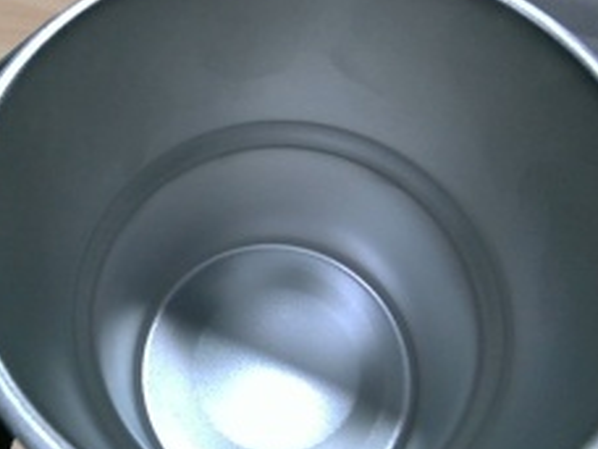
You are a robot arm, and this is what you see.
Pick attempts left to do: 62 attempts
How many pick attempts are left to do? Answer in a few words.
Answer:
62 attempts
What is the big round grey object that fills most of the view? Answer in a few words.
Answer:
A cup or similar container
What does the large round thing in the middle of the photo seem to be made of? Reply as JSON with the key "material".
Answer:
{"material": "metal"}
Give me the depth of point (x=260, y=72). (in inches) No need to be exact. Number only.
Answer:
3
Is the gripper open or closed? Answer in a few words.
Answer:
Can't tell, no gripper visible
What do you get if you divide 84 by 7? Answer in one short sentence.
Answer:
Dividing 84 by 7 gives 12.
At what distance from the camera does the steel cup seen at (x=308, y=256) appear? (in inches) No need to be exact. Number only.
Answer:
4
